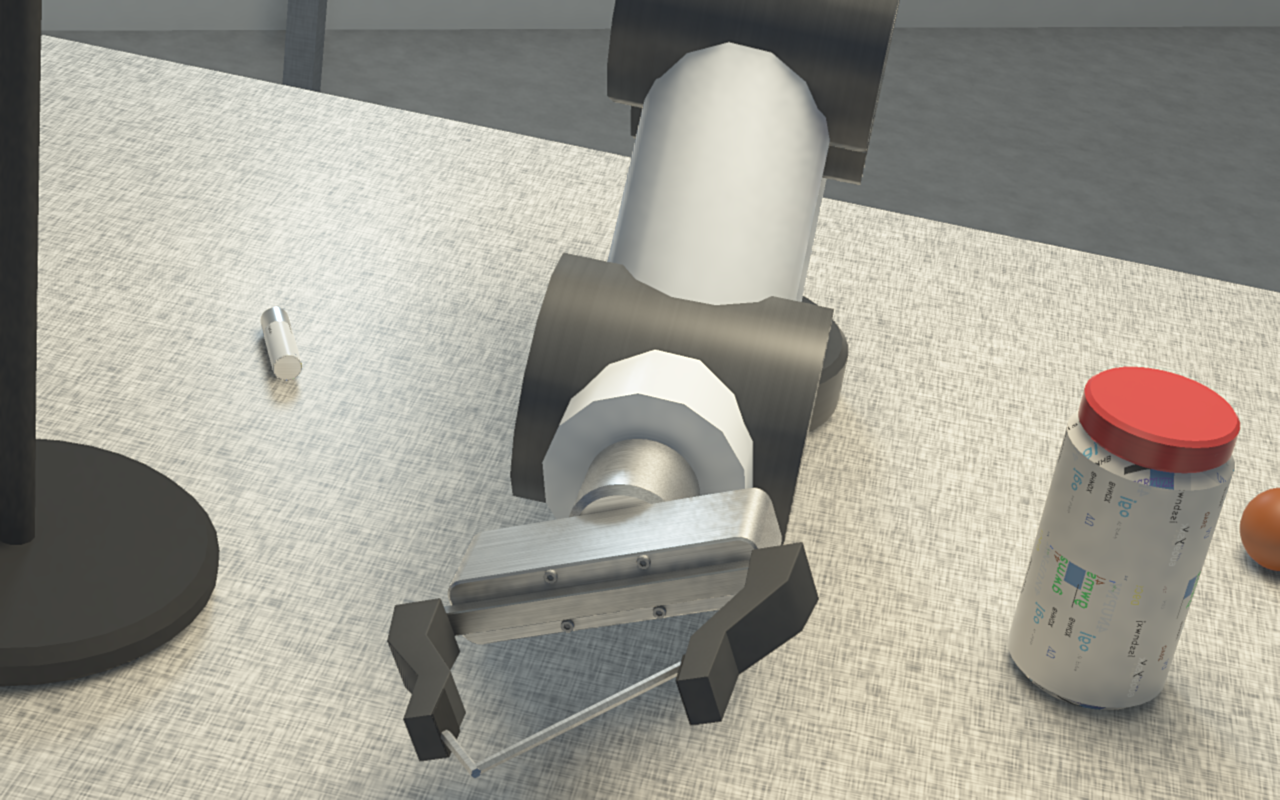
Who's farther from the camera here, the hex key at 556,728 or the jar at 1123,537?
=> The jar.
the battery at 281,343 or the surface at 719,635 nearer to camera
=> The surface at 719,635.
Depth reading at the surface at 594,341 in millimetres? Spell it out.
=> Eight hundred thirty-three millimetres.
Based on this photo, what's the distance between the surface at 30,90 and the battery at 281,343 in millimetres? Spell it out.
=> Two hundred eighty-six millimetres.
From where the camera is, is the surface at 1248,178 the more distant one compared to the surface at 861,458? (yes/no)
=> Yes.
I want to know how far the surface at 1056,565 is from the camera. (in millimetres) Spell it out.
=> Eight hundred eighty-nine millimetres.
